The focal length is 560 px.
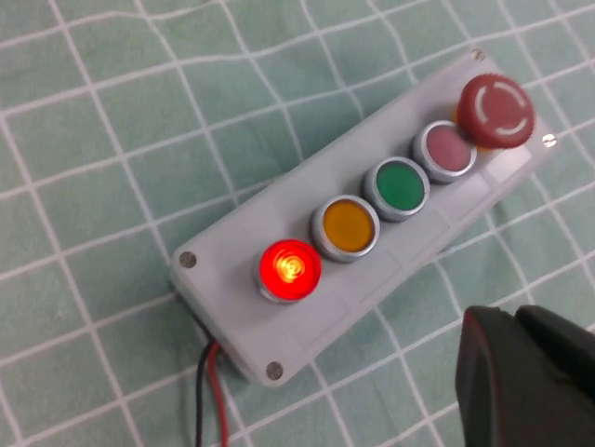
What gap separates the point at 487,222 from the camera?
0.34m

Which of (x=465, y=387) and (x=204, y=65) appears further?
(x=204, y=65)

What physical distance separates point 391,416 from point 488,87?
0.17m

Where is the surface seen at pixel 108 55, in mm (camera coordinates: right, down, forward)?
(-100, -96, 310)

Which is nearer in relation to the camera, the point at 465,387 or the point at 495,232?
the point at 465,387

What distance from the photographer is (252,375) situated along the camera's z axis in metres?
0.23

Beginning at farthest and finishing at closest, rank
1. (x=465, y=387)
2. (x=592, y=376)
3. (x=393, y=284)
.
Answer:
1. (x=393, y=284)
2. (x=465, y=387)
3. (x=592, y=376)

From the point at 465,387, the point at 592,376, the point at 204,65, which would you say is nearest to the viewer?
the point at 592,376

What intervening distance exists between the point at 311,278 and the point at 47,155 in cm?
16.0

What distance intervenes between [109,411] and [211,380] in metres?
0.05

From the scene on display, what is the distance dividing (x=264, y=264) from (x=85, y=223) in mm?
116

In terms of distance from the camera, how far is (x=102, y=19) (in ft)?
1.03

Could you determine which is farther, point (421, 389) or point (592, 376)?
point (421, 389)

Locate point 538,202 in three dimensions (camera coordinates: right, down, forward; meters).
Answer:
(0.150, -0.017, 0.345)

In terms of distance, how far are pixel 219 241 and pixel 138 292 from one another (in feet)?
0.24

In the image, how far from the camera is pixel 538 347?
9.7 cm

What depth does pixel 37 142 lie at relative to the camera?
0.958 feet

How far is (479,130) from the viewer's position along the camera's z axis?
0.25 metres

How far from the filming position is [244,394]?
0.28 m

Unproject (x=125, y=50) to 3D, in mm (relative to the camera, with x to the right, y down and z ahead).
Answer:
(-91, -99, 313)

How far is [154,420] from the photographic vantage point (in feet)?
0.90

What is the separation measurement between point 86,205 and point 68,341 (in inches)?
2.69

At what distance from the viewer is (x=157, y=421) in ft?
0.90
